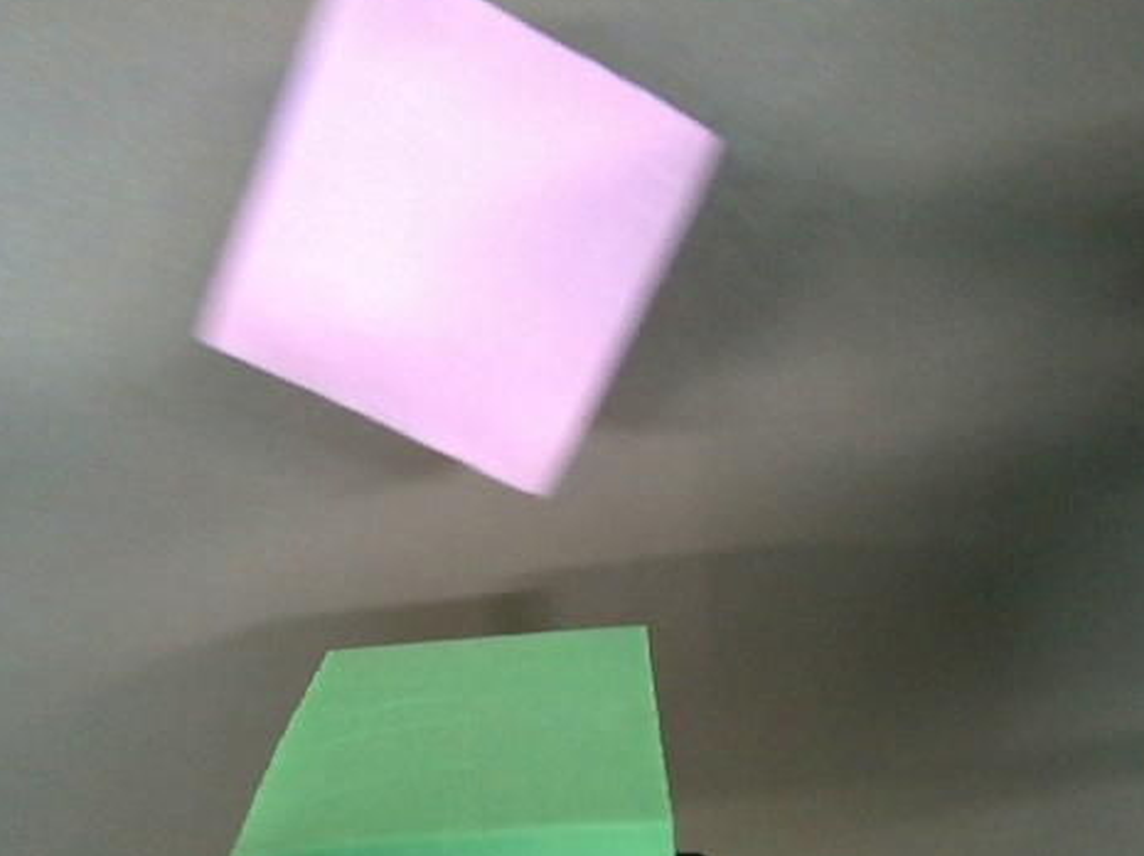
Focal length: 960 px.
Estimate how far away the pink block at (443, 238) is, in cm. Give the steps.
Real size ≈ 6.1 cm
Edge pixels: (363, 411), (539, 32)
Size in the image = √((539 - 363)² + (411 - 32)²) = 418 px
Distance from the camera = focal length × real size / size in the image = 960 × 6.1 / 418 = 14.0 cm
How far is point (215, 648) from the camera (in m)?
0.226
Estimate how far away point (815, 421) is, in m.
0.217
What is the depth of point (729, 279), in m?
0.205
